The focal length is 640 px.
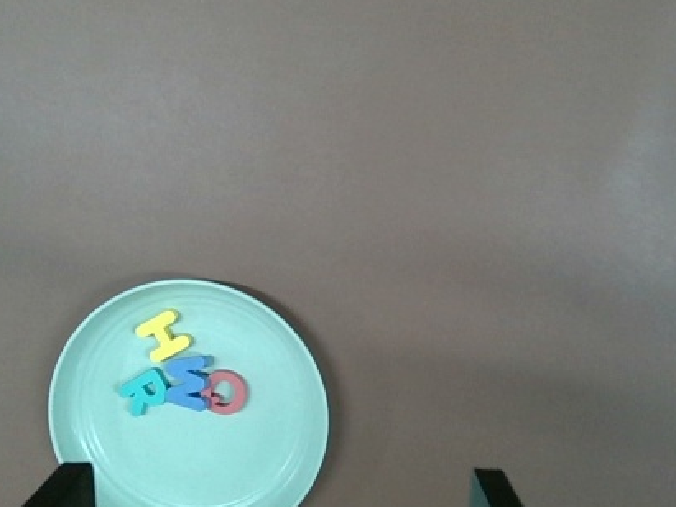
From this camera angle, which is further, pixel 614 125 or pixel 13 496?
pixel 13 496

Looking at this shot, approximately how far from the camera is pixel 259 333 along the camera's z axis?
460 mm

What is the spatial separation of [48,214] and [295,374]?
0.702ft

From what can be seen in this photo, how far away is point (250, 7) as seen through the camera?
0.444 metres

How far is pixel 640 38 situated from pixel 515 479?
0.327 meters

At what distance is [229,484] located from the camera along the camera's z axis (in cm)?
46.9

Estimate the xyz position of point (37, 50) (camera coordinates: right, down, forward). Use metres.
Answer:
(-0.215, -0.145, 0.448)

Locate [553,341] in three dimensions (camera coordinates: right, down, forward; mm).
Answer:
(156, 64, 463)

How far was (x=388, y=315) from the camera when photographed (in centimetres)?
46.3

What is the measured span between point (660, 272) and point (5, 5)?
50.3cm

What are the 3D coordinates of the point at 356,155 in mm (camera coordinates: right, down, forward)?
(12, -69, 453)

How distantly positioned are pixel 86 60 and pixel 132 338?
0.202m

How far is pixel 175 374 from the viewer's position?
1.504 ft

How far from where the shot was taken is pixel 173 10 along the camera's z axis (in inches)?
17.50

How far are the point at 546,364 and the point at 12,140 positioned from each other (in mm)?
420

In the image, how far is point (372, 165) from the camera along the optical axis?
453 mm

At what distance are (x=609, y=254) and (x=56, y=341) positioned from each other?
408 millimetres

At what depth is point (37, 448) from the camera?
1.561ft

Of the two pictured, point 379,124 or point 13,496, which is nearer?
point 379,124

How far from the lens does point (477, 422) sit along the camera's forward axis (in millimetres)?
470
